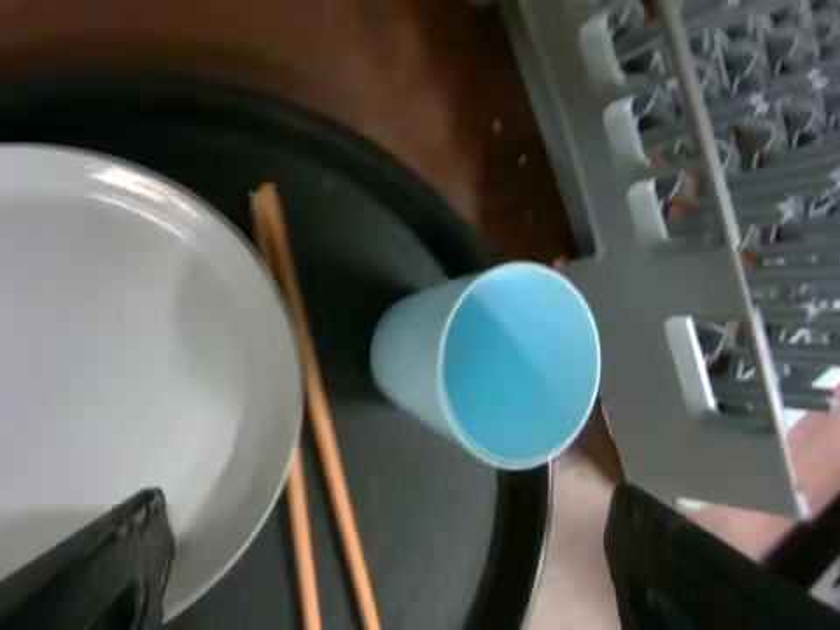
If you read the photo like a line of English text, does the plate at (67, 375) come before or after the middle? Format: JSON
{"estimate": "before"}
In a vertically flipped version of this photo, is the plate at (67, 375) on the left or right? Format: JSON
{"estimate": "left"}
